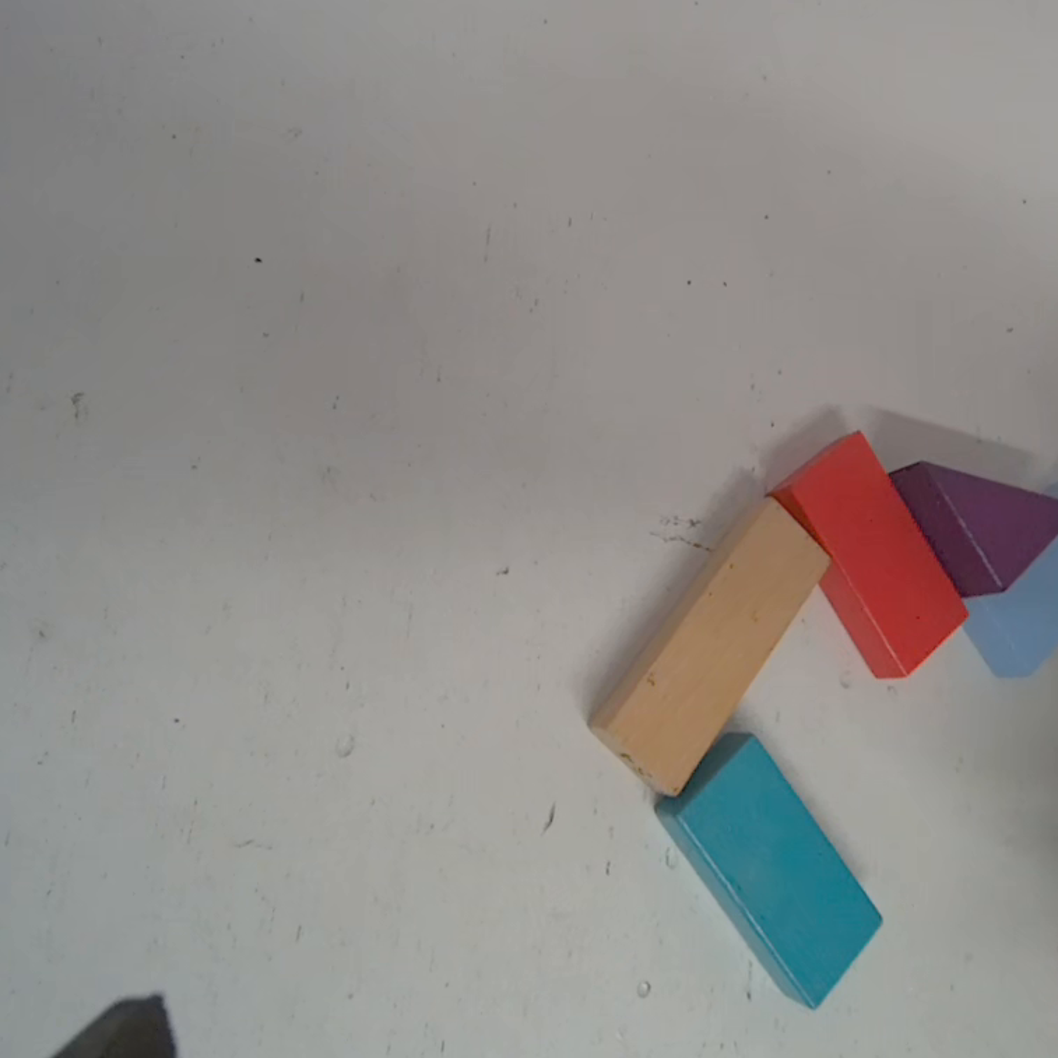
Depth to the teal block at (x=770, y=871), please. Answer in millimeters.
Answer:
The depth is 235 mm.
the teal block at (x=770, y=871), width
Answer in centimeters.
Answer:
It measures about 3.2 cm.
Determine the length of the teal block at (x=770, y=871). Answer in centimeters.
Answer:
Around 6.1 cm long.
